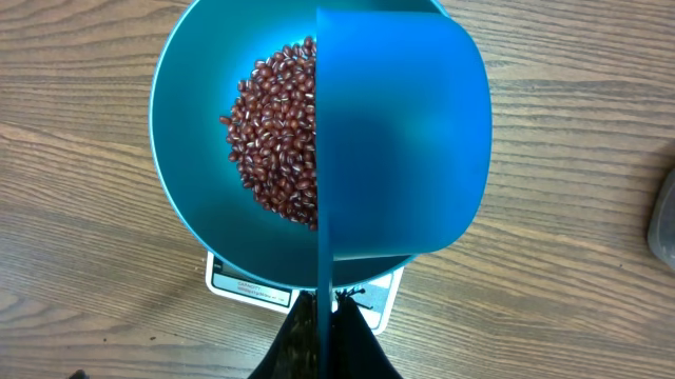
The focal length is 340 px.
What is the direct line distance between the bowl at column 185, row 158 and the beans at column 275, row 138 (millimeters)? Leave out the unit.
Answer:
55
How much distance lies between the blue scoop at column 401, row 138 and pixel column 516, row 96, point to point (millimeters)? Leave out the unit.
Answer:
206
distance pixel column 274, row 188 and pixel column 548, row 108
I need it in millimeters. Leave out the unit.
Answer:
206
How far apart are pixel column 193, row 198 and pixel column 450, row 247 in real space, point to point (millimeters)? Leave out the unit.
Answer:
193
